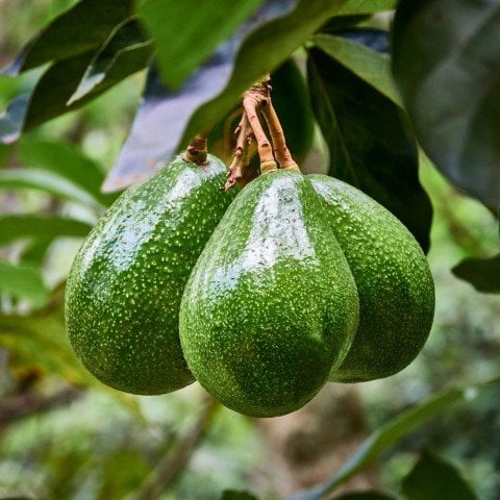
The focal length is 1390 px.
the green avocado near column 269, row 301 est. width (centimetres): 7.9
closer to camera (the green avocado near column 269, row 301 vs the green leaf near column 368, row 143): green avocado
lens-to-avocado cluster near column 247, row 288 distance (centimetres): 63.3
